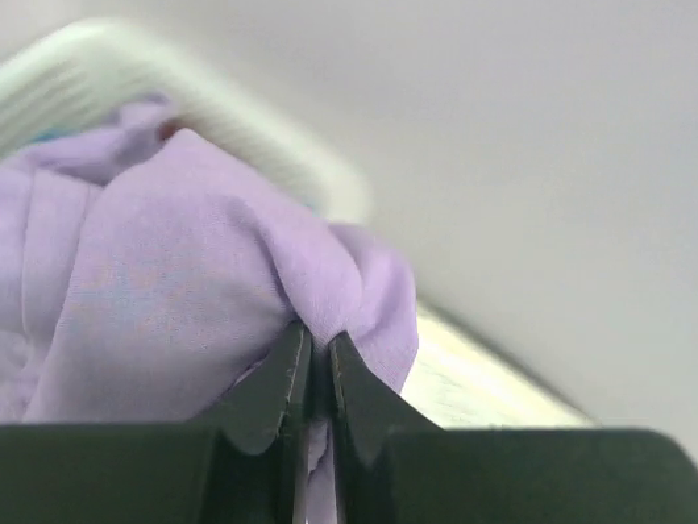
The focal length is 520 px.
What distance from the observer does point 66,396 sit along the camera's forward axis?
136 millimetres

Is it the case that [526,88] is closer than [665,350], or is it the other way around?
[526,88]

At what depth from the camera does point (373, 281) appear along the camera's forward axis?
13.9 centimetres

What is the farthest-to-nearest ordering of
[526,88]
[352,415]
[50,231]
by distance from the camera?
1. [526,88]
2. [50,231]
3. [352,415]

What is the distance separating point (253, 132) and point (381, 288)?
0.301m

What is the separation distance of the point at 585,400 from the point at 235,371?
44.3 cm

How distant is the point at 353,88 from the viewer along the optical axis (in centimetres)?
34.7

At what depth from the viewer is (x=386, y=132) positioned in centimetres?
36.2

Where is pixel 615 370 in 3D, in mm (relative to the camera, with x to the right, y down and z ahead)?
(218, 89, 430)

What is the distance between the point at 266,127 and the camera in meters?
0.409

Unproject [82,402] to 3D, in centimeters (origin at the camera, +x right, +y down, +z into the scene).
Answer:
(-7.3, 3.8, 13.6)

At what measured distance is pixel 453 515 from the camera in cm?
3.1

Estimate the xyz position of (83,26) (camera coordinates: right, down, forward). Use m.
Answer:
(-0.211, -0.187, 0.401)

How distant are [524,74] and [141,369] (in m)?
0.243

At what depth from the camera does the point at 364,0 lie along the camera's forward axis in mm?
293

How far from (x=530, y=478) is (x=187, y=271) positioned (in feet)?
0.363

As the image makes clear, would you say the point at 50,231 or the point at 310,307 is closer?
the point at 310,307

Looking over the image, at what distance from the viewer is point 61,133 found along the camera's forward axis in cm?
42.6

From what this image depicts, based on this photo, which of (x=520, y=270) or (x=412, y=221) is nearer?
(x=520, y=270)

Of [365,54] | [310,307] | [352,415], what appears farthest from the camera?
[365,54]

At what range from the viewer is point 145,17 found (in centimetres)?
39.7

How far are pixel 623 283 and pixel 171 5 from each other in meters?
0.373

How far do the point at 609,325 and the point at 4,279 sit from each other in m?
0.388
